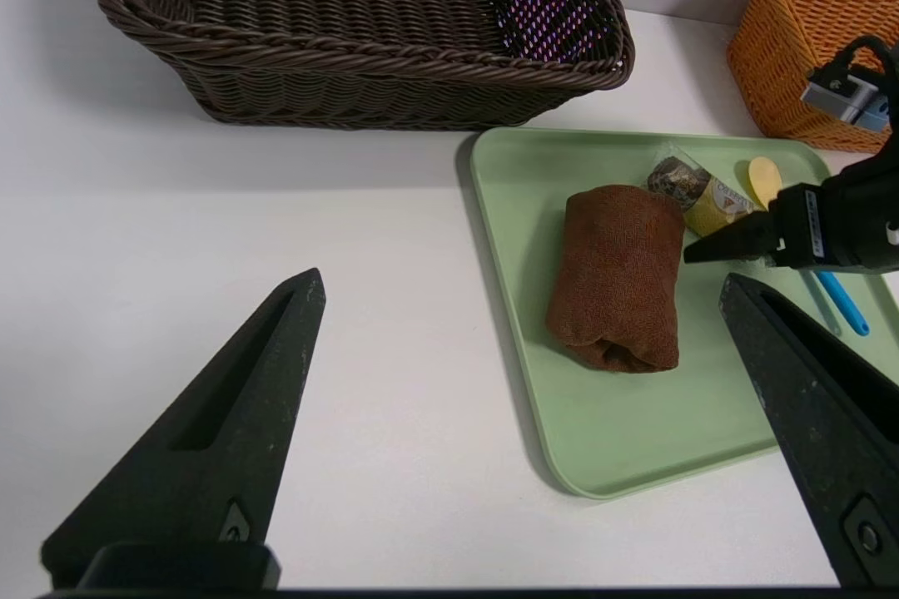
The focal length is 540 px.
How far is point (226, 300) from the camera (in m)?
0.298
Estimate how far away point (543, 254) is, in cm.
38.0
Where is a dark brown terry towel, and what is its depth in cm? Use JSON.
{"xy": [610, 313], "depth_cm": 31.5}
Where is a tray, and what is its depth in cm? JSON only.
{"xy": [636, 429], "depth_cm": 35.1}
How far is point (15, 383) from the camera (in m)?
0.251
